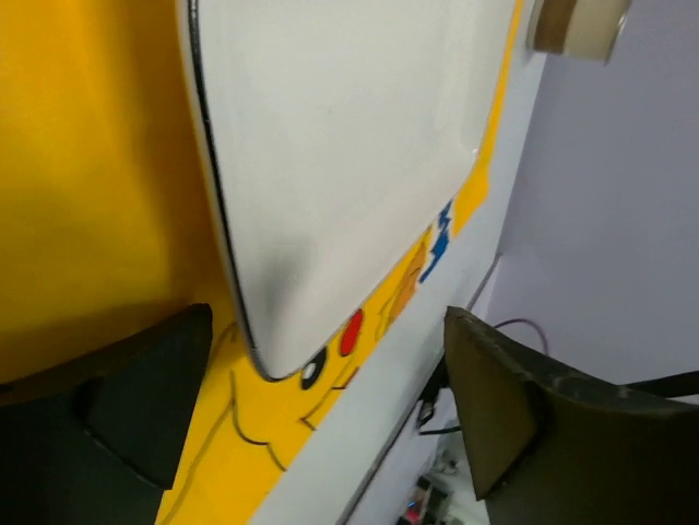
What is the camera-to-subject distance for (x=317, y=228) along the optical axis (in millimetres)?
192

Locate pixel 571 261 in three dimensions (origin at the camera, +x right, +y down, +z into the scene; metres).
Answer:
(0.431, -0.009, 0.797)

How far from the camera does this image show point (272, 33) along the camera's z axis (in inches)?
5.29

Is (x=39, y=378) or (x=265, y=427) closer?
(x=39, y=378)

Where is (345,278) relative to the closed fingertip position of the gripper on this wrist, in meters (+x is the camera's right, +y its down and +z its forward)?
(0.007, -0.011, 0.058)

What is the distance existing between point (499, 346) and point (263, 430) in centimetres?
17.1

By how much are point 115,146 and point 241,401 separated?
0.136 metres

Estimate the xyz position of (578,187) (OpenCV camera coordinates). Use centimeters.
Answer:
(39.6, -13.2, 71.1)

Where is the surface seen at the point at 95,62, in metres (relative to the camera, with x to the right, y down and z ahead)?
(-0.056, -0.047, 0.097)

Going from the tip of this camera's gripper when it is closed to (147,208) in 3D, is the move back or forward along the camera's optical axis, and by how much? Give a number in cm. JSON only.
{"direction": "back", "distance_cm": 2.7}

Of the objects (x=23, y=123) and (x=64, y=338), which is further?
(x=64, y=338)

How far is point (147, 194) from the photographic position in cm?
12.1

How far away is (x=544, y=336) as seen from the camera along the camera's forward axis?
931mm

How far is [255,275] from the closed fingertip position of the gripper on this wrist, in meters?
0.030

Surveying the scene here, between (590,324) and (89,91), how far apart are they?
0.949m

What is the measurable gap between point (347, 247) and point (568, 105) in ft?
1.963

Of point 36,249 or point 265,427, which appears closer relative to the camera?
point 36,249

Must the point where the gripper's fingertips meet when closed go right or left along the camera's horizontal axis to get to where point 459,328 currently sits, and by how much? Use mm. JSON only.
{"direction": "right", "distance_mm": 41}

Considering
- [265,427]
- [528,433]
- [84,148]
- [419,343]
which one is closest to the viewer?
[528,433]

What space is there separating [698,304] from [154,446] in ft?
2.933

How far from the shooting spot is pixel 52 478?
0.070 m

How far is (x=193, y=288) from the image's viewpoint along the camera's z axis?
0.490ft

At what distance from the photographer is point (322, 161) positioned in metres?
0.181

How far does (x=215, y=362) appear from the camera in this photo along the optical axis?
0.176 metres

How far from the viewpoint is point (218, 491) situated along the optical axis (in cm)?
21.6

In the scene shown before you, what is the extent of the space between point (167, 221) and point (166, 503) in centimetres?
12.6

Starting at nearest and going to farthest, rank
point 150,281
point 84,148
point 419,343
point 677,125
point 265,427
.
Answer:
point 84,148 < point 150,281 < point 265,427 < point 419,343 < point 677,125
